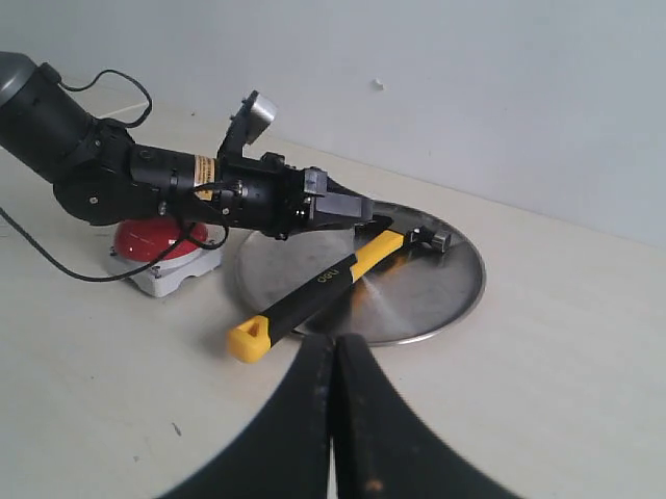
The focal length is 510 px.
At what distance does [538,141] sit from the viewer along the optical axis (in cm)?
61.5

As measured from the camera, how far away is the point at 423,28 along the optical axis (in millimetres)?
625

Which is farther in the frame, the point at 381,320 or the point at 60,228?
the point at 60,228

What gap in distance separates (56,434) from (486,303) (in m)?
0.385

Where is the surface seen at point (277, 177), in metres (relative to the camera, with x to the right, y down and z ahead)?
(-0.045, -0.043, 0.426)

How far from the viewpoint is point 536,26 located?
556 mm

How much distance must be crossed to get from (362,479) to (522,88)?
1.985 feet

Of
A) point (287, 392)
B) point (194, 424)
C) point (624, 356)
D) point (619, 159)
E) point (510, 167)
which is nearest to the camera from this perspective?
point (287, 392)

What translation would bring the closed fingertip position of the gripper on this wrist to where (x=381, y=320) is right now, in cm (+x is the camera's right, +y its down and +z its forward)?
(4.5, 5.2, 35.5)

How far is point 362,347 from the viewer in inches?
4.25

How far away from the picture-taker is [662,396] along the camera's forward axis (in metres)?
0.417

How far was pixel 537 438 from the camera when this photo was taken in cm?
38.1

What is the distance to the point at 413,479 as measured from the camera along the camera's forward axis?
0.064 metres

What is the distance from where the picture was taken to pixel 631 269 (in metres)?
0.563

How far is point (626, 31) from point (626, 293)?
0.861ft

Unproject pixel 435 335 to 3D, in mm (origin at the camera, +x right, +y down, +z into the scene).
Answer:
(95, 98, 469)

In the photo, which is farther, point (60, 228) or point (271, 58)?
point (271, 58)

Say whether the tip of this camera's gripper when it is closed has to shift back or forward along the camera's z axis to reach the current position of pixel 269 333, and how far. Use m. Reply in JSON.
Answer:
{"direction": "forward", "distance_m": 0.286}

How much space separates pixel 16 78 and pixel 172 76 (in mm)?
614

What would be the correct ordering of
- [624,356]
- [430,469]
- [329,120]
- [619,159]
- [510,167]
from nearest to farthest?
[430,469], [624,356], [619,159], [510,167], [329,120]

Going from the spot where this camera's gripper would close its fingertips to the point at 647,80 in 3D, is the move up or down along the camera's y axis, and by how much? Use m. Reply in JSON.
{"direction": "up", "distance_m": 0.184}

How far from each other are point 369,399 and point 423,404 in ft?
1.124

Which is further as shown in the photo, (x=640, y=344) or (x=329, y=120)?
(x=329, y=120)

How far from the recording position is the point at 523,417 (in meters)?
0.397

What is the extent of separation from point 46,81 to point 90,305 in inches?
8.92

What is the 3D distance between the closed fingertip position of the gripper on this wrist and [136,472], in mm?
299

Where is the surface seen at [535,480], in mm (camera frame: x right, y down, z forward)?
(139, 172, 354)
